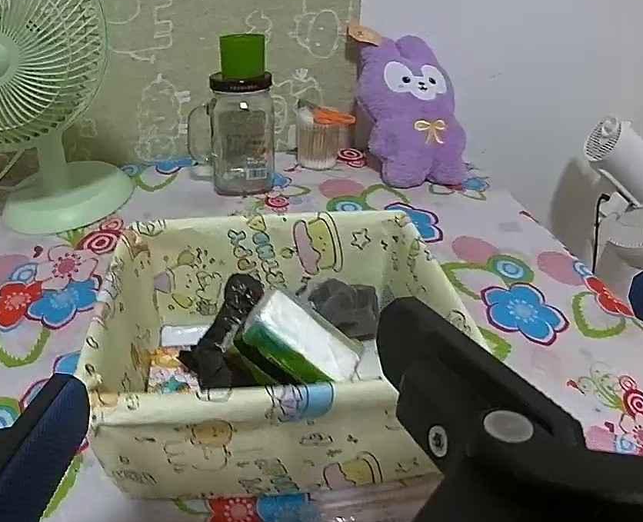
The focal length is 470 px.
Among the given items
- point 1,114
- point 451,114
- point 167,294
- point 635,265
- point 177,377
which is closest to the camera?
point 177,377

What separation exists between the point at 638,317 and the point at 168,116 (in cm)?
62.0

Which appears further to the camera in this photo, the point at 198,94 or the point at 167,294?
the point at 198,94

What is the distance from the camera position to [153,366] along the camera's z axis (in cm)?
28.5

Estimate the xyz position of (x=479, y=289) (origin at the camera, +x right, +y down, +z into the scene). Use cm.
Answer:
(14.6, 2.7, 42.1)

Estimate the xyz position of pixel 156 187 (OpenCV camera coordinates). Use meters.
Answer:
(-0.209, -0.093, 0.572)

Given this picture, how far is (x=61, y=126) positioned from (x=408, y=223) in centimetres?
35.1

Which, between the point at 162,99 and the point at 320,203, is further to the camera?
the point at 162,99

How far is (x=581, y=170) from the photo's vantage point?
2.821 ft

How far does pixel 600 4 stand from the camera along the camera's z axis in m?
0.668

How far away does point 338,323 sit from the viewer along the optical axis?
11.79 inches

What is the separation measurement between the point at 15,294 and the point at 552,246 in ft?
1.846

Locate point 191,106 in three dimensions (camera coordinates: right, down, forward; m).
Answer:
(-0.180, -0.216, 0.619)

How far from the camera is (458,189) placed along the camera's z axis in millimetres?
598

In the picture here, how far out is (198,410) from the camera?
183mm

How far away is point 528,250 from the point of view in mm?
481

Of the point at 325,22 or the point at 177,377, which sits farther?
the point at 325,22

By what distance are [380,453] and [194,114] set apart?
0.533 m

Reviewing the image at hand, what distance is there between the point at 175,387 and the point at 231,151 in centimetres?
31.9

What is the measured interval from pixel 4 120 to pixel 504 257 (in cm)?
51.5

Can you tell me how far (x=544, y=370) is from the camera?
13.19 inches

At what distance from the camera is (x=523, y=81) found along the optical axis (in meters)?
0.721

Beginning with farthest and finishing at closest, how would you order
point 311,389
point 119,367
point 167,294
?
point 167,294, point 119,367, point 311,389
